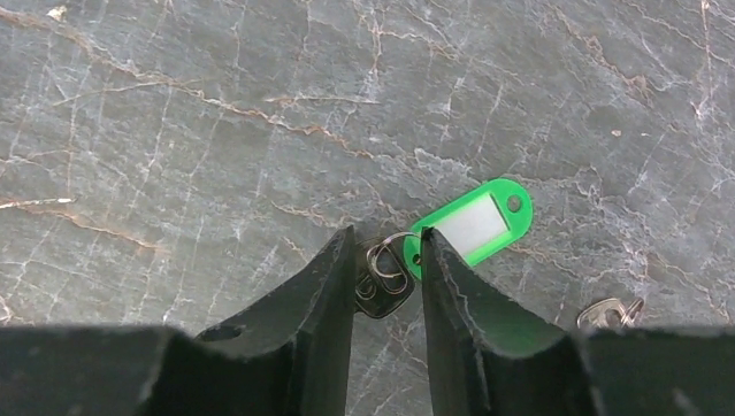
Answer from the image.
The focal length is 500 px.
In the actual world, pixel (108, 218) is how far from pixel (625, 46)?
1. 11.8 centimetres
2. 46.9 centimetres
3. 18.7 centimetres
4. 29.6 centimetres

3

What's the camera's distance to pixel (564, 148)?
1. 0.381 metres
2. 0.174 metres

2

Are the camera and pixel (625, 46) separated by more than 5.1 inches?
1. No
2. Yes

2

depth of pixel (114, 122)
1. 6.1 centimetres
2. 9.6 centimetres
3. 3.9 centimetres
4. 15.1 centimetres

4

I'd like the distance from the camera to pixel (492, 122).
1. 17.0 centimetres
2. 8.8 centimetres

1

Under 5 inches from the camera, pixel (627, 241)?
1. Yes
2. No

2

